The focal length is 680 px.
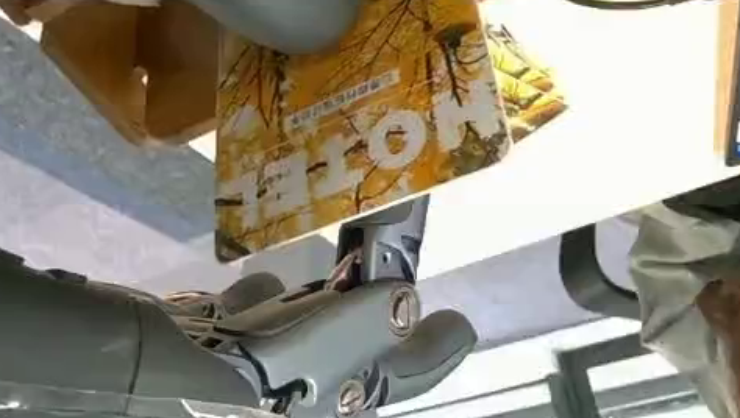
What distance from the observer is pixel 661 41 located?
0.34 meters

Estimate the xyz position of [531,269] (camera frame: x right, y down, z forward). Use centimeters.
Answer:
(59.1, 21.7, 251.8)

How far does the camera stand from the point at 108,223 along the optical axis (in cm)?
189.1

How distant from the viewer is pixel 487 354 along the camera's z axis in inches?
130.17

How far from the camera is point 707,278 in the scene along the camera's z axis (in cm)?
72.4

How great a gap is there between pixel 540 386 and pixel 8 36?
325.4 cm

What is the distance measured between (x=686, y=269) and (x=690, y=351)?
0.366 feet

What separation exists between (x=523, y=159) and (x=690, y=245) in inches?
14.87

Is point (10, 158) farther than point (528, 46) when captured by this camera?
Yes

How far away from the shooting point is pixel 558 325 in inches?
123.30

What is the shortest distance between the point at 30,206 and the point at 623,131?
1.71 meters

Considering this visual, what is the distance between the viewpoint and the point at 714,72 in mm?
376

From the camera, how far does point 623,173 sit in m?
0.47

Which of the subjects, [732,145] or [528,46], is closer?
[528,46]

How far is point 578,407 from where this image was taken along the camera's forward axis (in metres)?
3.58

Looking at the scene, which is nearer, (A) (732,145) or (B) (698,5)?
(B) (698,5)

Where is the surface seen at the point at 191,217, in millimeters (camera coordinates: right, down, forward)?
(-520, 23, 1960)
